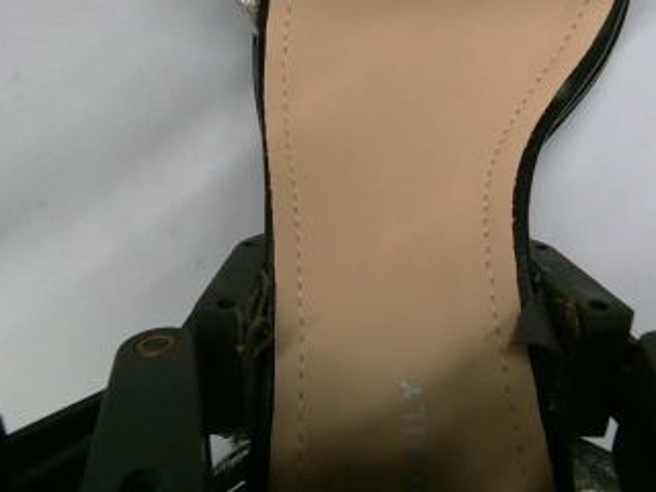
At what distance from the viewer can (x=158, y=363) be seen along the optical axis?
0.065 metres

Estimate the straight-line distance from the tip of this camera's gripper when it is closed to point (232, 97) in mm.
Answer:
61

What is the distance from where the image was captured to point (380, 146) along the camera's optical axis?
3.20 inches

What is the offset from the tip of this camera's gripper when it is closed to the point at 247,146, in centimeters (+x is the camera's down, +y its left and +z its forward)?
(-3.3, 3.7, 0.2)

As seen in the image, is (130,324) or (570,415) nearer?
(570,415)

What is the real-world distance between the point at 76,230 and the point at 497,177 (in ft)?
0.340

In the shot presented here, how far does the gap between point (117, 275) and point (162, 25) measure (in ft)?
0.215

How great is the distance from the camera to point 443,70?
84 millimetres

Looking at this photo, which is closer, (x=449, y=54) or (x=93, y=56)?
(x=449, y=54)

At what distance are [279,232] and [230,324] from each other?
18 mm

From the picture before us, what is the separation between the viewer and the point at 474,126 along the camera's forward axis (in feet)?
0.270

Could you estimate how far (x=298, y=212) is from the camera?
8.0 cm

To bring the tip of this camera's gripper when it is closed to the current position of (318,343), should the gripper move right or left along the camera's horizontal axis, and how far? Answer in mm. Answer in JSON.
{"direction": "left", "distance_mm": 18}

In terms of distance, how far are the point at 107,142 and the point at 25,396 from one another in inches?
2.73

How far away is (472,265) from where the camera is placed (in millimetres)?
76

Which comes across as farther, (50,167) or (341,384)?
(50,167)

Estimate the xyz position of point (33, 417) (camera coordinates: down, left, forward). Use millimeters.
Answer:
(44, 76, 119)

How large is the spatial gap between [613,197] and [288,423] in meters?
0.095

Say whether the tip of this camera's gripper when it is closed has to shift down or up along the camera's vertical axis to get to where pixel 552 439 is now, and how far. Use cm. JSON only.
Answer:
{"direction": "down", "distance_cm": 2.4}

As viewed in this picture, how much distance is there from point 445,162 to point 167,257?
75mm

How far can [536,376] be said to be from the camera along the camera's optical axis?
7.3 cm

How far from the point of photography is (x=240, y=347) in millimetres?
70

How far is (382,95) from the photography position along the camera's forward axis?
8.3 cm

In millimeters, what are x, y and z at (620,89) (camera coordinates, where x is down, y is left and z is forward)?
(-40, -74, 107)

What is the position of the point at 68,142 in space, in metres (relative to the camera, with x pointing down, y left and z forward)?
(-0.027, 0.067, 0.119)
